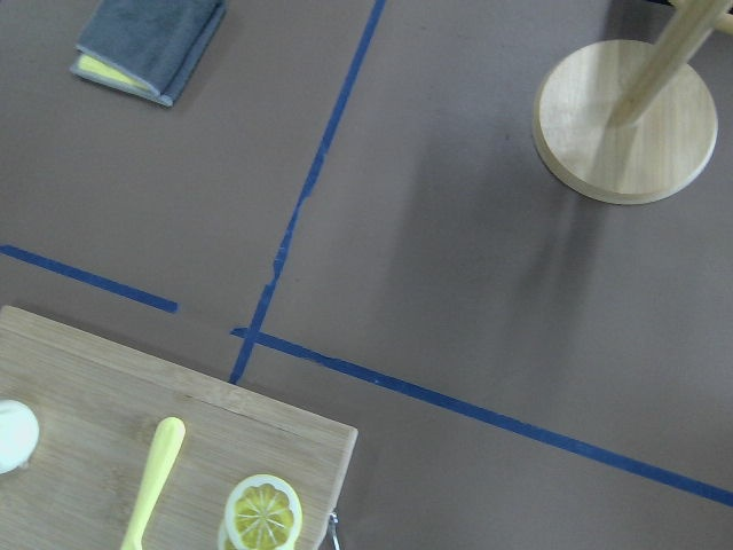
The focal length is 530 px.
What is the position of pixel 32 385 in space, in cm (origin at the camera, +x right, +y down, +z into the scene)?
(-28.2, 9.5, 44.5)

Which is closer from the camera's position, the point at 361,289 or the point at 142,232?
the point at 361,289

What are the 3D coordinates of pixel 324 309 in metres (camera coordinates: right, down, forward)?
(-0.037, 0.031, 0.449)

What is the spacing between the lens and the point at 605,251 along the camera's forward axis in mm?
437

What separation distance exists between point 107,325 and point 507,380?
1.133ft

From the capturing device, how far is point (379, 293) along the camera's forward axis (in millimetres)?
448

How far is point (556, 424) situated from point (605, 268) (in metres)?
0.13

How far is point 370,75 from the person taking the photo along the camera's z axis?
49.7 cm

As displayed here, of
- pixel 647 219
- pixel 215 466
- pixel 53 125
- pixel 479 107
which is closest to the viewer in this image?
pixel 215 466

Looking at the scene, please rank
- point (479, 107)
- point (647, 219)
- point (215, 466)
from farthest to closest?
1. point (479, 107)
2. point (647, 219)
3. point (215, 466)

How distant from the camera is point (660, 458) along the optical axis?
0.40 meters

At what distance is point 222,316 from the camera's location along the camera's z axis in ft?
1.50

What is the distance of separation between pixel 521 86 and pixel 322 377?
31.3 cm

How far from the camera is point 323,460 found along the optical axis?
0.41 meters

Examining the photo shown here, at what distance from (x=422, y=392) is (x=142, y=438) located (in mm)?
227

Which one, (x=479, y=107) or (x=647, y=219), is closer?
(x=647, y=219)

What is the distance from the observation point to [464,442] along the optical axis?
1.356 ft

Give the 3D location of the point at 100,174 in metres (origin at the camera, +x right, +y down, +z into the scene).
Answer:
(-0.253, -0.093, 0.501)

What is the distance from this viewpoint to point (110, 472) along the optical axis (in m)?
0.42

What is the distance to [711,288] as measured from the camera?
0.42 meters

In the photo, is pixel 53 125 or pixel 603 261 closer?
pixel 603 261

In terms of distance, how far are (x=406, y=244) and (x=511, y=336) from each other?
0.12m

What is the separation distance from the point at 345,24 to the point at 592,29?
9.07 inches
